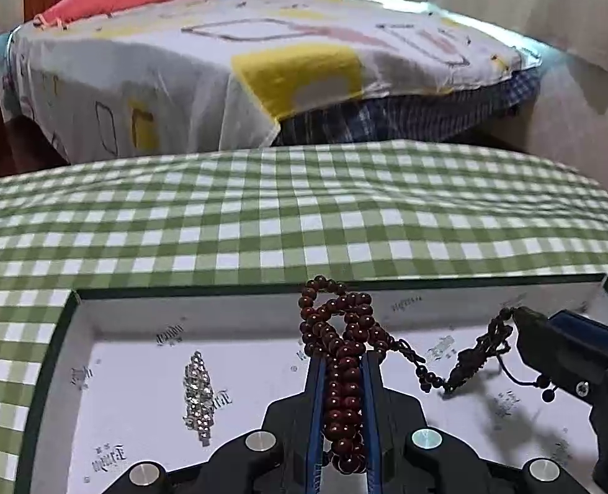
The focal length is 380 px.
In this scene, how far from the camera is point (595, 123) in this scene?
117.9 cm

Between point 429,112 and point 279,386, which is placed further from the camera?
point 429,112

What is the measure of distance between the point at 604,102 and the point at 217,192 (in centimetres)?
160.7

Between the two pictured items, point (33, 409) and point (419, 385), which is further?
point (419, 385)

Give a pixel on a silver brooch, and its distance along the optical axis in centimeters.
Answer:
(198,397), 16.7 centimeters

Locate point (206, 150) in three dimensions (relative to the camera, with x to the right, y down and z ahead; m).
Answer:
(-0.122, -0.120, 0.452)

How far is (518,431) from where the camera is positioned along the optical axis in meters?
0.155

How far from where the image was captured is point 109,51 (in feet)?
1.854

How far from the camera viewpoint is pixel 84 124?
29.75 inches

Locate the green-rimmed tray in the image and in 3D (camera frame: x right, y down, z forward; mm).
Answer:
(45, 391), at (-118, 61, 133)

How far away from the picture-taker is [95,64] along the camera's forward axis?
2.023 ft

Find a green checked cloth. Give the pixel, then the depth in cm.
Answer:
(278, 229), 26.4 cm

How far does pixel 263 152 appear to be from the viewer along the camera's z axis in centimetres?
38.8

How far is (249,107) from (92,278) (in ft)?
0.854

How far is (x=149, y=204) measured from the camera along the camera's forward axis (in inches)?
11.53

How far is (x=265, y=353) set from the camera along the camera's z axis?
0.190 m

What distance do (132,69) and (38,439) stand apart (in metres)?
0.568

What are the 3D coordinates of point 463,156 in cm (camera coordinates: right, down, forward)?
(18.6, -10.9, 41.2)

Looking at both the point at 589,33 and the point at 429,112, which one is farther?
the point at 589,33

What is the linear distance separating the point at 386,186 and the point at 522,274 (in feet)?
0.504
